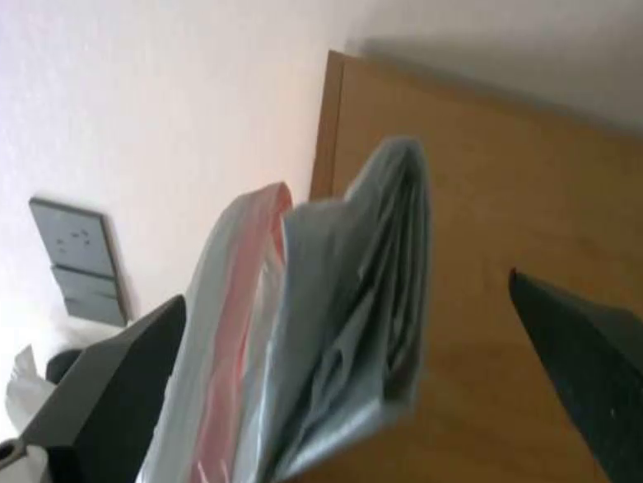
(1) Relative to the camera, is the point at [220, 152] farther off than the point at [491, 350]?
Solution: Yes.
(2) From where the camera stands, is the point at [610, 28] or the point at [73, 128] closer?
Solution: Should be the point at [610, 28].
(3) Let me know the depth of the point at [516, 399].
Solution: Estimated at 195 millimeters.
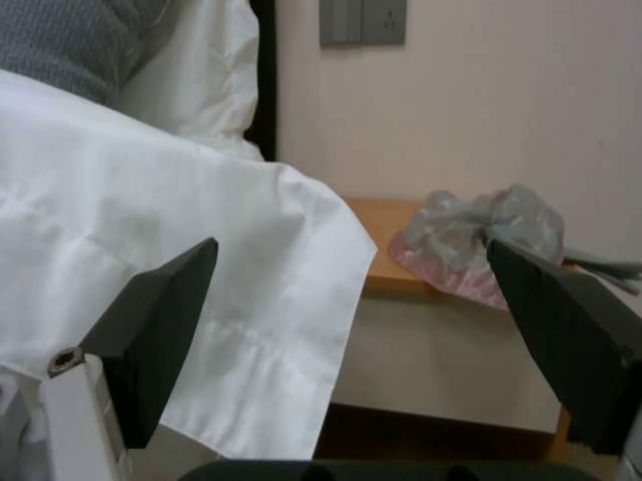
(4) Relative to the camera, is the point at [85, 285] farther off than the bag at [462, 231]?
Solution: No.
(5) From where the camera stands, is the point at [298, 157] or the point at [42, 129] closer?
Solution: Should be the point at [42, 129].
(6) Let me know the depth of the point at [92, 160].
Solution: Estimated at 148 millimeters.
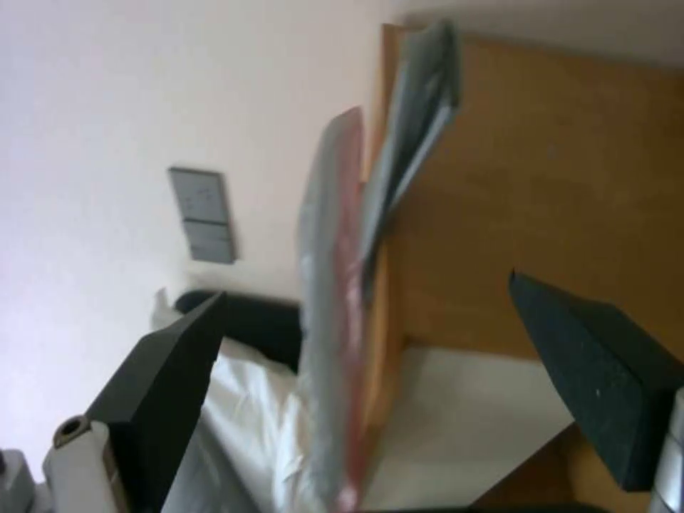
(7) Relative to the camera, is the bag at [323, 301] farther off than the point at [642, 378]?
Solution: Yes.
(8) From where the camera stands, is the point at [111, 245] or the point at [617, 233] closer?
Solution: Should be the point at [617, 233].
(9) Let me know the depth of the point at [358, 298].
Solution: Estimated at 258 millimeters.
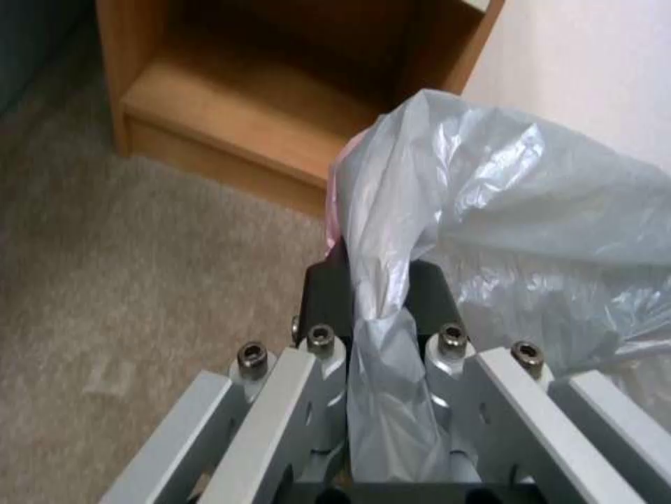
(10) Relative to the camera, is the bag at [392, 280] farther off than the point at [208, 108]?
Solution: No.
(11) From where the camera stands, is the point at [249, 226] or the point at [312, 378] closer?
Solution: Should be the point at [312, 378].
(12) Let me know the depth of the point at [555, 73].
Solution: Estimated at 686 millimeters.
